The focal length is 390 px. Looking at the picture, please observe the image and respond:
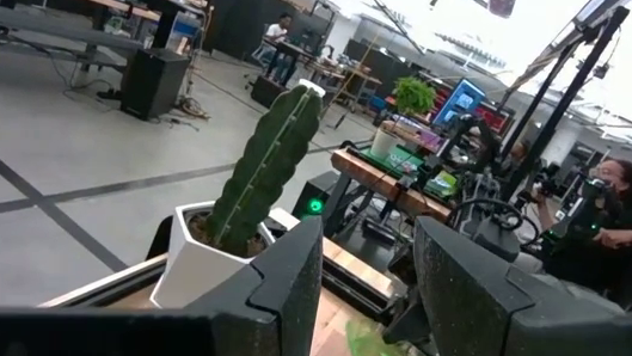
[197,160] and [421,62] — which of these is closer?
[197,160]

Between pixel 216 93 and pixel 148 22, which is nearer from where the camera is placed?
pixel 148 22

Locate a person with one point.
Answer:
(623, 212)

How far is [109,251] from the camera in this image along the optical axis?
194.0 centimetres

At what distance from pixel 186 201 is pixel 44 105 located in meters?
1.458

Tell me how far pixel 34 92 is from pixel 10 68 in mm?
516

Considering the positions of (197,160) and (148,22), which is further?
(148,22)

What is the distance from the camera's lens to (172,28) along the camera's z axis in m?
4.054

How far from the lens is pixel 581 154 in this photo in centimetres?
430.5

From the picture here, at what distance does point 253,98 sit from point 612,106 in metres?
4.626

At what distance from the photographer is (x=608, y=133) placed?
13.438ft

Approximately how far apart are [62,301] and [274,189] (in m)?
0.283

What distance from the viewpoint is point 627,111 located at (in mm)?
4046

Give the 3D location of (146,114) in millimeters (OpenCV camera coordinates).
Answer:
(-1506, -572, 3512)

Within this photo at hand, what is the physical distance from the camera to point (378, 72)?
524.4cm

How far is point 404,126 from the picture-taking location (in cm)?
222.7

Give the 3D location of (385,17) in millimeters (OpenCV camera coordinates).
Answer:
(938, -2166, 5094)

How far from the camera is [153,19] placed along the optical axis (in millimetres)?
3634
